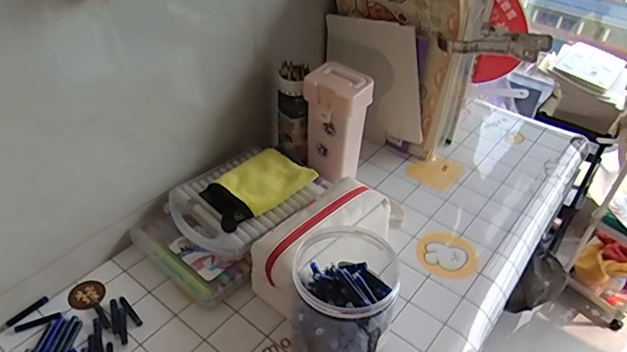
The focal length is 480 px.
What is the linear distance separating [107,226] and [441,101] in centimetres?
51.8

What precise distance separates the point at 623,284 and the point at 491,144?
3.434 ft

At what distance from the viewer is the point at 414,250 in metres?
0.66

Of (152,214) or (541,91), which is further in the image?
(541,91)

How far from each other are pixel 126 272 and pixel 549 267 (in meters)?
0.69

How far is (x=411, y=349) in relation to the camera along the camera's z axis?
21.59 inches

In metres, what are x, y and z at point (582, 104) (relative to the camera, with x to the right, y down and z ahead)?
(0.723, -0.194, 1.301)

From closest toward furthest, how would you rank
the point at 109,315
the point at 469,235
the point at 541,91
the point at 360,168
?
1. the point at 109,315
2. the point at 469,235
3. the point at 360,168
4. the point at 541,91

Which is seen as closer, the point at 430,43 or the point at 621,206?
the point at 430,43

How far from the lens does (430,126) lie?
0.79 metres

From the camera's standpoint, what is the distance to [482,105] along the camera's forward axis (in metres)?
0.97

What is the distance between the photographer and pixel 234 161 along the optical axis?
70.8 cm

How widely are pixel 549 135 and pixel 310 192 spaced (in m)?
0.50

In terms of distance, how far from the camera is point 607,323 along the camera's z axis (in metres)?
1.51

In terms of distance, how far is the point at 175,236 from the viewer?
24.50 inches

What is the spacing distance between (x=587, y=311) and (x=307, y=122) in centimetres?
134.1

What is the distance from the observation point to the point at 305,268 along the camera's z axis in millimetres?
511

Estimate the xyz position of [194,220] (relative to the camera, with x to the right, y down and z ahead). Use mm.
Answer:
(-154, 58, 626)

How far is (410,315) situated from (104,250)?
391mm

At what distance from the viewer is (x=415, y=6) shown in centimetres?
67.4

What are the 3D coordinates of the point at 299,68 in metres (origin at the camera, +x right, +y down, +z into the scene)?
(-0.020, -0.153, 0.690)

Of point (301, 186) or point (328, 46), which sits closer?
point (301, 186)

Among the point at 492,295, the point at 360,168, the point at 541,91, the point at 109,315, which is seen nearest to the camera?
the point at 109,315
